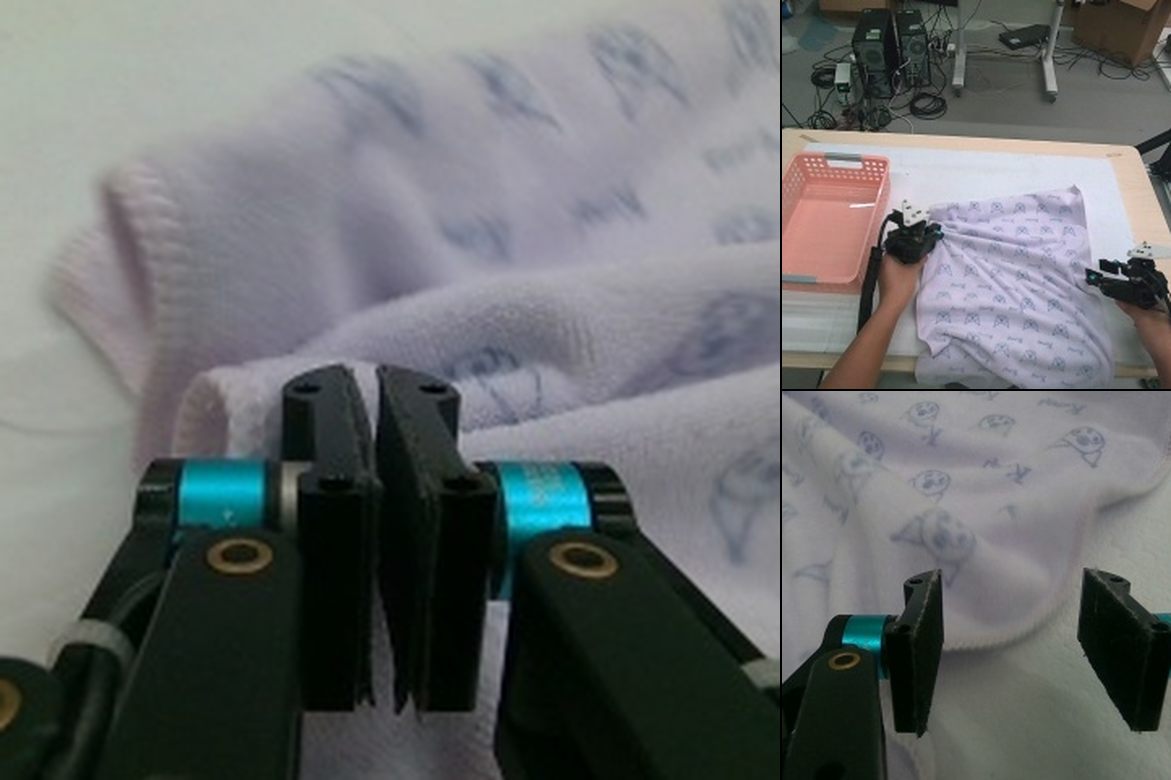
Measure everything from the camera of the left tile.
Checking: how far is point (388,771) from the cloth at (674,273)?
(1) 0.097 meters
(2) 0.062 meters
(1) 0.097 meters
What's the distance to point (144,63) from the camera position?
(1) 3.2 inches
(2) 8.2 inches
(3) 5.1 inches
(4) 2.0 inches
(2) 8.2 inches
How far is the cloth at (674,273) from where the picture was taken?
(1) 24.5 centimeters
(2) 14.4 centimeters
(2) 14.4 centimeters
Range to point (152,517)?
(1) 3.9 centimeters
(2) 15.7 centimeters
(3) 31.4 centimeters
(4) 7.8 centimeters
(4) 7.8 centimeters
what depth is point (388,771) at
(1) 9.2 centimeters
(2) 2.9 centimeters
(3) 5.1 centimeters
(1) 9.2 centimeters
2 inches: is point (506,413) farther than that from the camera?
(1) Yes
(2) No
(1) Yes
